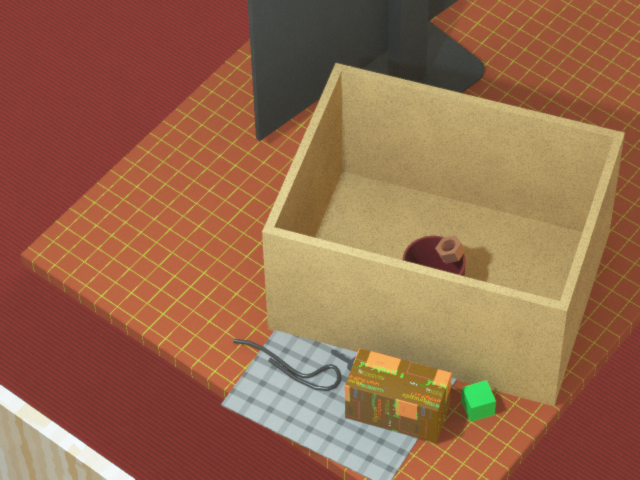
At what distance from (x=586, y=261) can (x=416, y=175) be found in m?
0.360

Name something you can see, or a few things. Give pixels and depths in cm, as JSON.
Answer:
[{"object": "box", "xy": [397, 395], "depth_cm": 278.3}, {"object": "nut", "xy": [448, 245], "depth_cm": 292.3}]

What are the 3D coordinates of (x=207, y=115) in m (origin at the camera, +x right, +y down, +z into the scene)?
(-0.164, -0.182, 3.173)

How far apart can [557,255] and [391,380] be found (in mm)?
356

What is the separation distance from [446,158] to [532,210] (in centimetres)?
14.4

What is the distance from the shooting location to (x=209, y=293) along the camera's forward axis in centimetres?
298.3

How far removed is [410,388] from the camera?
2.789 m

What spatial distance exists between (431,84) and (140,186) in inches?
17.94

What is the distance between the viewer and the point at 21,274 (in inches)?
164.33

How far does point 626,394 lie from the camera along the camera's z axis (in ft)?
13.094

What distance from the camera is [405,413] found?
110.16 inches

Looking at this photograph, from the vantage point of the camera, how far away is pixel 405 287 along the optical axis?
2763mm

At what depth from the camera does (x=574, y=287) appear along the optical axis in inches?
106.73

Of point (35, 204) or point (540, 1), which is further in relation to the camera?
point (35, 204)

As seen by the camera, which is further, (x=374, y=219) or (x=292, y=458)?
(x=292, y=458)

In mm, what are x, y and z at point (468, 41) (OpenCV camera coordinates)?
(222, -297, 3252)

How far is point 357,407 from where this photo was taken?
9.268 feet

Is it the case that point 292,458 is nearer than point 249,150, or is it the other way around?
point 249,150
